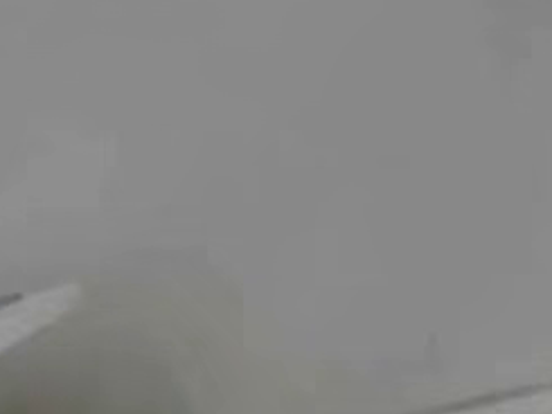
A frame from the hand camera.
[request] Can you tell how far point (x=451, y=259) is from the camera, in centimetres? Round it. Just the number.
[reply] 65
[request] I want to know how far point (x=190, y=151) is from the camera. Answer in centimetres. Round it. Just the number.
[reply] 67
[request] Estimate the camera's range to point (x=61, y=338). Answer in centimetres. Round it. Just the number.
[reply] 71
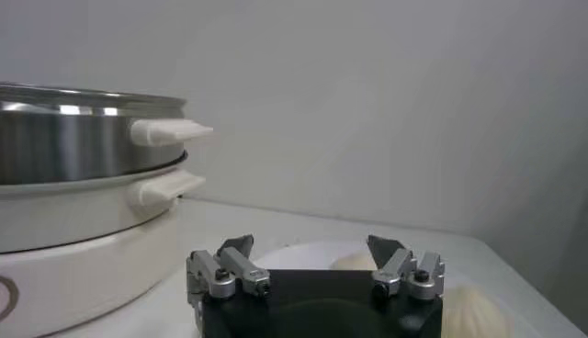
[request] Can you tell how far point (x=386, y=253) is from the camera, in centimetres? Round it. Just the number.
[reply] 19
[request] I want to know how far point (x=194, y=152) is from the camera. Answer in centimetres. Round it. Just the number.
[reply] 66
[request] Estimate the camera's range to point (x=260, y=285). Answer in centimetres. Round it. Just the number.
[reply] 14
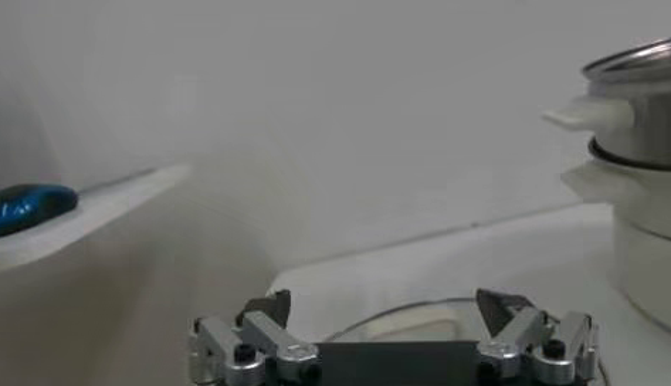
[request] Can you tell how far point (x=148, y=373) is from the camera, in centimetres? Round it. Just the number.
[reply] 85
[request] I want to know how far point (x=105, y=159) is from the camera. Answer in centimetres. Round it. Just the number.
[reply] 75
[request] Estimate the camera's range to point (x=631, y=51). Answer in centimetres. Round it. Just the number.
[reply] 45
